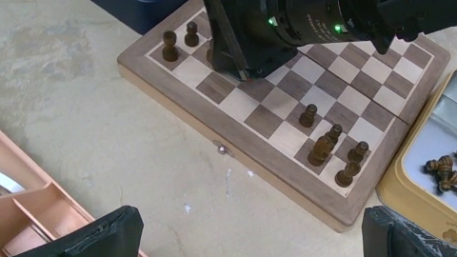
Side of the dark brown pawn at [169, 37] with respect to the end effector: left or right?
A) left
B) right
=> A
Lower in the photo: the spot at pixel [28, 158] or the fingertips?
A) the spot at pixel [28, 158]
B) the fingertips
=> B
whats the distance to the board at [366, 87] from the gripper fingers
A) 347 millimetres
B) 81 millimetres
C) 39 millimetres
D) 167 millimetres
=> A
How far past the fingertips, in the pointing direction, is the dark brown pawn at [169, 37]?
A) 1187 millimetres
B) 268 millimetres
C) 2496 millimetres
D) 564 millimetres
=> B
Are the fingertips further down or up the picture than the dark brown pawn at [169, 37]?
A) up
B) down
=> B
